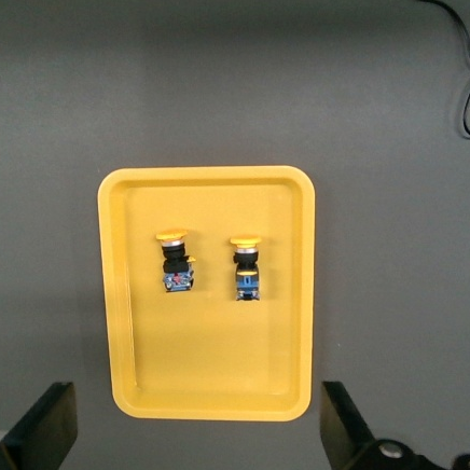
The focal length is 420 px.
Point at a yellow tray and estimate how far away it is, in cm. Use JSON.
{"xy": [115, 303], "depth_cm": 54.5}
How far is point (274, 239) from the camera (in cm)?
53.7
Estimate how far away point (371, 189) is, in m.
0.516
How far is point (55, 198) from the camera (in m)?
0.554
